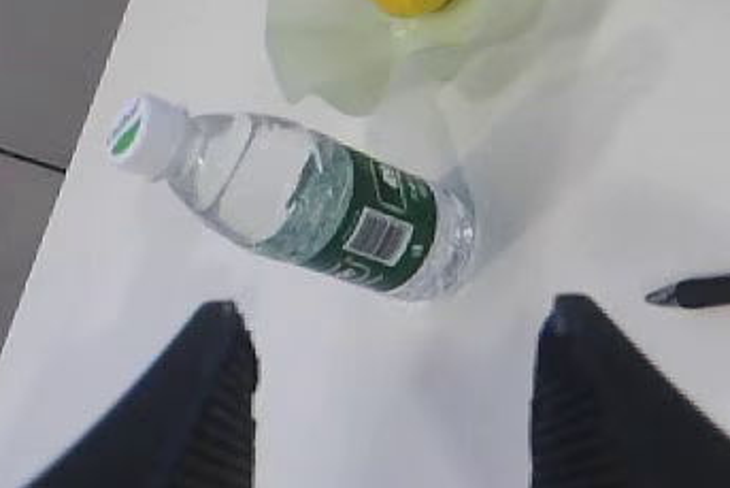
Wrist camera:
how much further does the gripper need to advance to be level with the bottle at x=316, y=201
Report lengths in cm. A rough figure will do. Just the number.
29
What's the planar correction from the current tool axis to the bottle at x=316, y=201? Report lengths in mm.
24 to the left / 145 down
